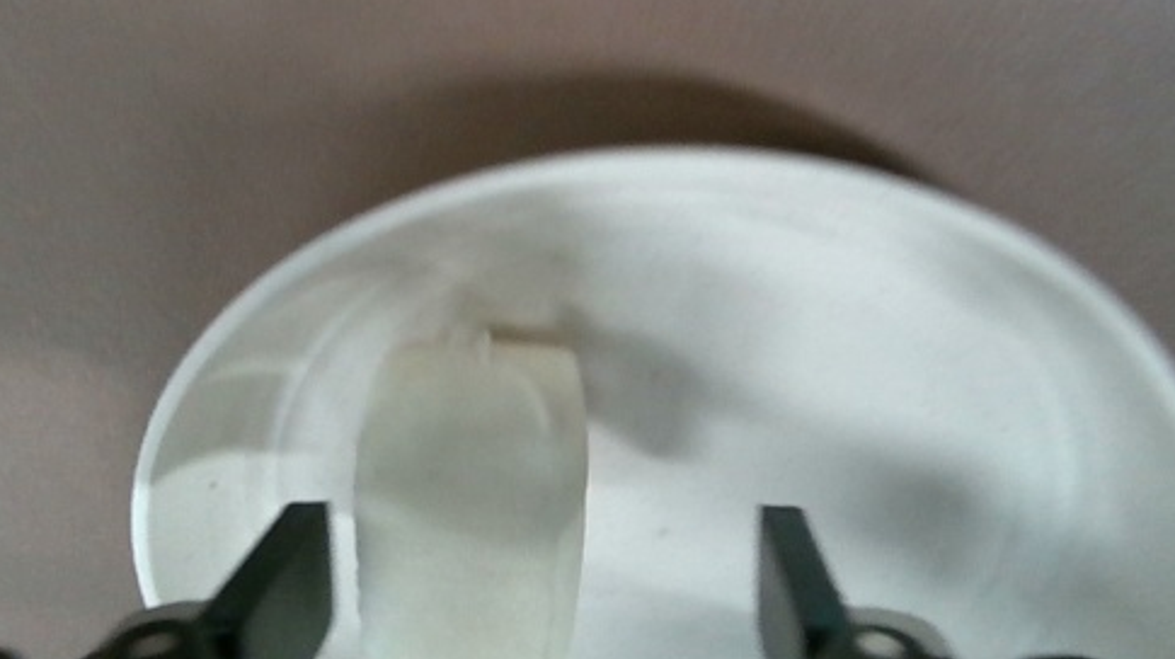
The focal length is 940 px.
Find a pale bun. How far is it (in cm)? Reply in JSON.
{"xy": [468, 517], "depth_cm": 14.8}
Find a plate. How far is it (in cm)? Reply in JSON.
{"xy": [909, 384], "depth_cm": 17.3}
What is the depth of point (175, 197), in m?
0.165
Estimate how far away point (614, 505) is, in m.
0.193
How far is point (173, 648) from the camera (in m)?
0.109
